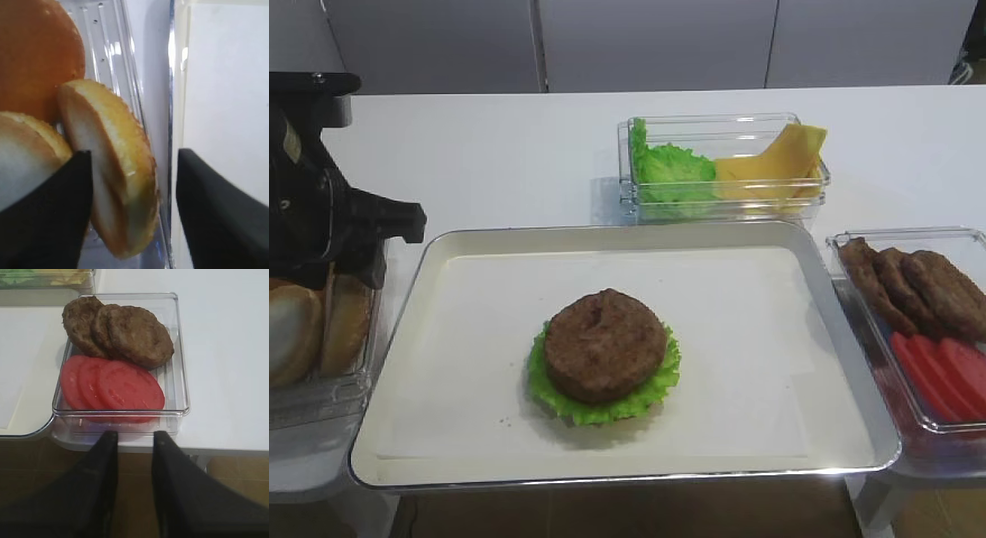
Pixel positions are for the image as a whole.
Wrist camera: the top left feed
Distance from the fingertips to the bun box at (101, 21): 12.7 cm.
